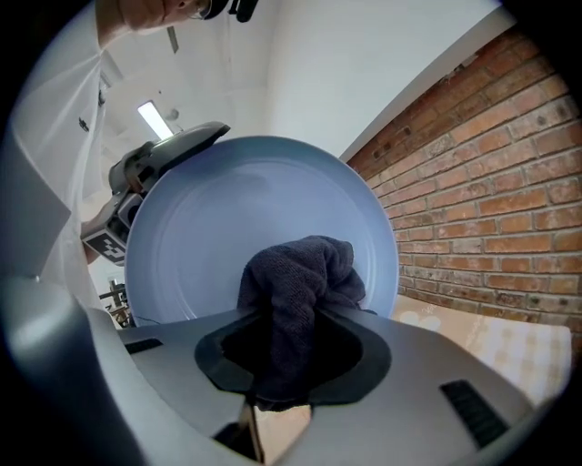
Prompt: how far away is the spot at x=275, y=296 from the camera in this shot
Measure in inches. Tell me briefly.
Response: The distance between the lens and the spot at x=275, y=296 is 3.5 inches.

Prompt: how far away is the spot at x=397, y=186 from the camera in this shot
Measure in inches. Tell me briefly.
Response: The distance between the lens and the spot at x=397, y=186 is 21.5 inches.

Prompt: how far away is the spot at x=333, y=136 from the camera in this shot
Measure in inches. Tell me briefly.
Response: The distance between the lens and the spot at x=333, y=136 is 25.5 inches.

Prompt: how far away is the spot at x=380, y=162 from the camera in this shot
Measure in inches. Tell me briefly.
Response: The distance between the lens and the spot at x=380, y=162 is 23.5 inches.

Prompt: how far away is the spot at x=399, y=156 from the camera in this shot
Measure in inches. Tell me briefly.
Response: The distance between the lens and the spot at x=399, y=156 is 19.0 inches.

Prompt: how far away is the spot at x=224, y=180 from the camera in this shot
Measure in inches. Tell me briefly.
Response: The distance between the lens and the spot at x=224, y=180 is 5.5 inches.

